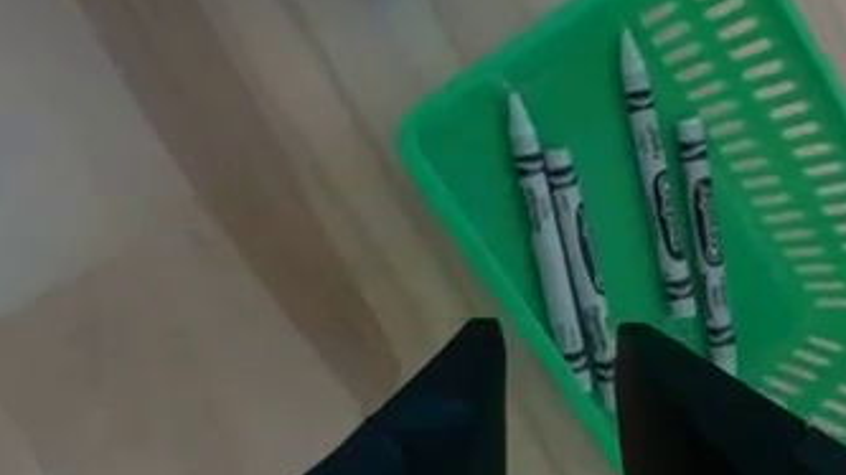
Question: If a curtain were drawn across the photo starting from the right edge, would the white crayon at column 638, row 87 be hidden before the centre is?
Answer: yes

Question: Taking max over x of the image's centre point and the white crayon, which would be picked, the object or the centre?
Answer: the object

